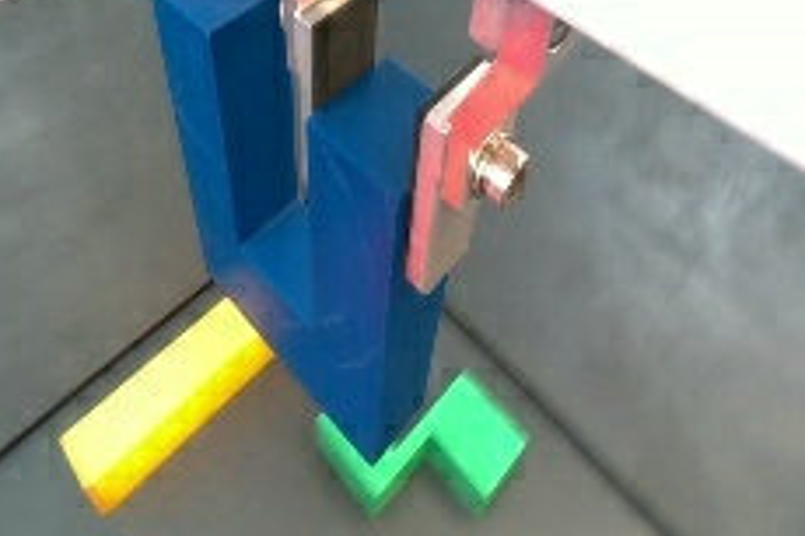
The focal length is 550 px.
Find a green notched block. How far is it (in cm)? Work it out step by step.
Location: (474, 443)
Edge pixels: (346, 483), (519, 428)
Size in the image = sqrt((519 - 346)**2 + (483 - 428)**2) = 182 px
Actual size ~ 12.6 cm
Distance from the camera = focal length * actual size / size in the image = 550 * 12.6 / 182 = 38.1 cm
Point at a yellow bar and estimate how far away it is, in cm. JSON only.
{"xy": [148, 418], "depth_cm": 37.8}
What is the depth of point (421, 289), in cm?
14.0
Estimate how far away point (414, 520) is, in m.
0.387
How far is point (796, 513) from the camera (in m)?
0.363
